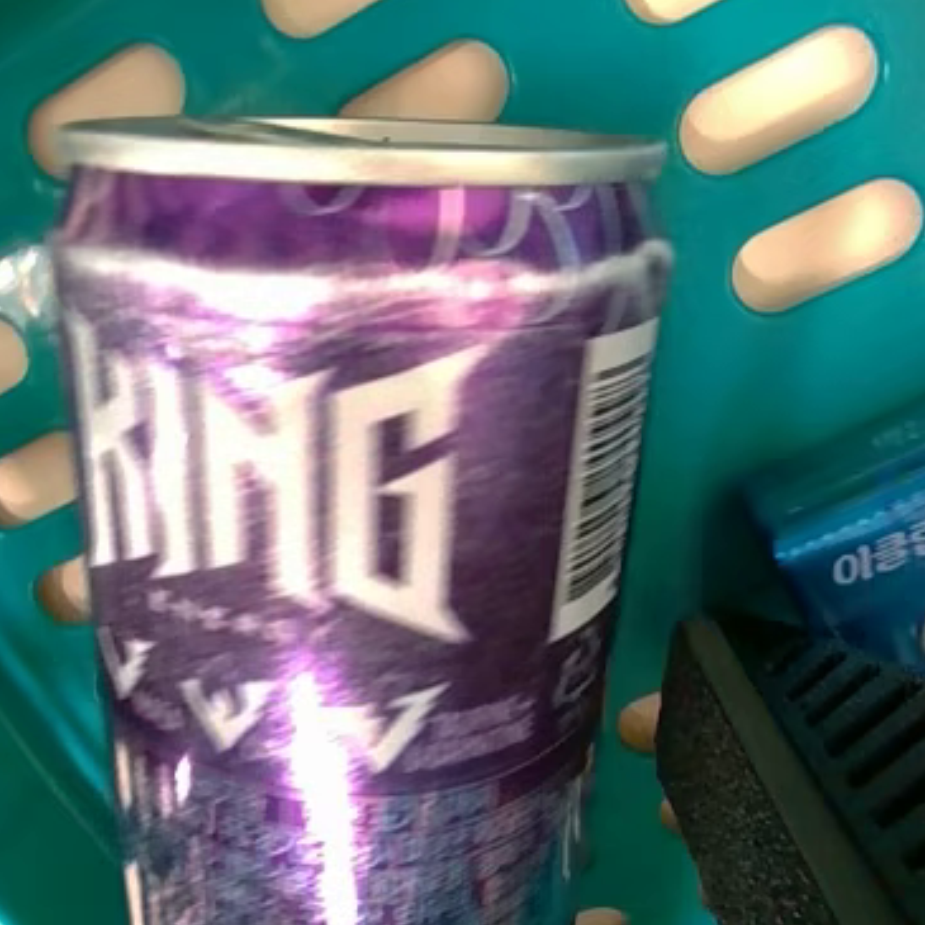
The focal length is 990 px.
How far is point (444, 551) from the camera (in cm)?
8.0
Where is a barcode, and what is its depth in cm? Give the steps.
Pixel: (612, 409)
Edge pixels: (580, 628), (622, 332)
Size in pixels = sqrt((622 - 580)**2 + (628 - 332)**2) = 299 px
Physical size ~ 2.7 cm
Depth = focal length * physical size / size in pixels = 990 * 2.7 / 299 = 8.9 cm
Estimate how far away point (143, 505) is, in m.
0.083
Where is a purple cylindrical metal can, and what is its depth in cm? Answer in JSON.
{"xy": [358, 340], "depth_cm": 7.2}
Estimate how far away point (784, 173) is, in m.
0.112
